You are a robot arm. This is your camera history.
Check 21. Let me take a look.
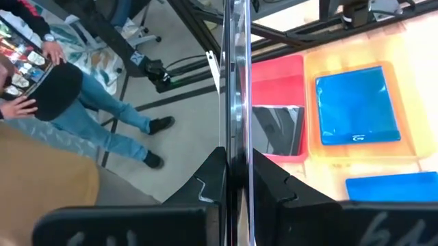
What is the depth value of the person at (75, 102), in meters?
1.303
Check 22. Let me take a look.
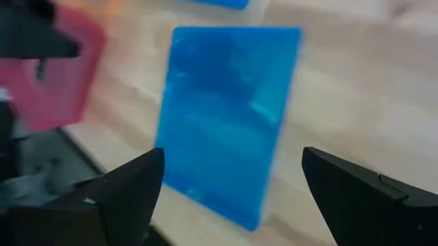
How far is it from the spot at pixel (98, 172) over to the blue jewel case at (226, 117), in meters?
0.250
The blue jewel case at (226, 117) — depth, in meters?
0.207
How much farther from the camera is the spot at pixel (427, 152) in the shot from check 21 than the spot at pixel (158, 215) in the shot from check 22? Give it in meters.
0.117
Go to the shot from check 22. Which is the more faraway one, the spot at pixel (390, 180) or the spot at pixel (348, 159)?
spot at pixel (348, 159)
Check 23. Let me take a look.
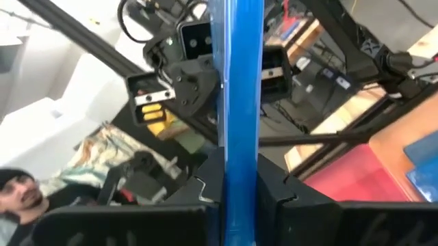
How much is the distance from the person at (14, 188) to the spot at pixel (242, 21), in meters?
1.220
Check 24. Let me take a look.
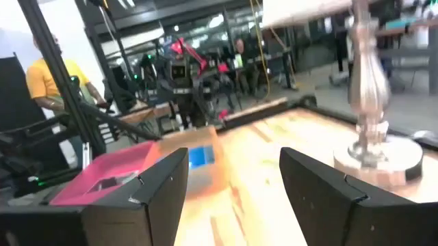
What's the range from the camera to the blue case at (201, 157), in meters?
0.567
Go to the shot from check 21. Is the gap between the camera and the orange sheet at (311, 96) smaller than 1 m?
yes
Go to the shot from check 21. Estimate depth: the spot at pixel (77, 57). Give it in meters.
2.392
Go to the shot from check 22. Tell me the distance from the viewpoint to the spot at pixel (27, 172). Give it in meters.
2.729
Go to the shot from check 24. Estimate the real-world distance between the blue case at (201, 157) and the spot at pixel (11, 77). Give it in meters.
3.018
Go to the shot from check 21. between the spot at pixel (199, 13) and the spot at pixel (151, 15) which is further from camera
spot at pixel (151, 15)
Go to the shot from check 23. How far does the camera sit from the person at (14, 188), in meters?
0.901
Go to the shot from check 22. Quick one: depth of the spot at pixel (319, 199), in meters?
0.093
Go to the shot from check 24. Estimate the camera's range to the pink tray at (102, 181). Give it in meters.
0.580
